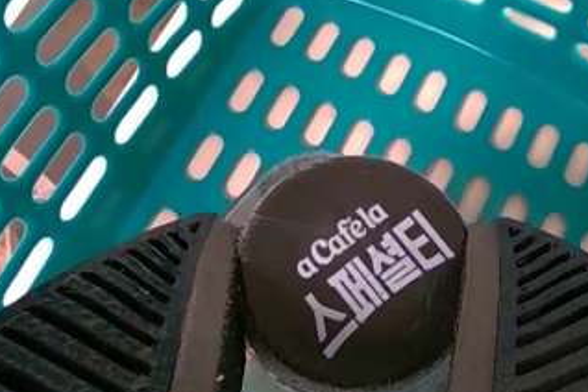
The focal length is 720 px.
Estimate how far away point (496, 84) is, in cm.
32.5
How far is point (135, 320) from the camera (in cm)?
9.5
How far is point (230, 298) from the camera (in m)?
0.102
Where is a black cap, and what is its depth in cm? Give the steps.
Location: (352, 246)
Edges: (352, 158), (352, 389)
Span in the image = 389 - 158 = 231 px
Real span: about 3.8 cm
Depth = focal length * real span / span in the image = 720 * 3.8 / 231 = 11.8 cm
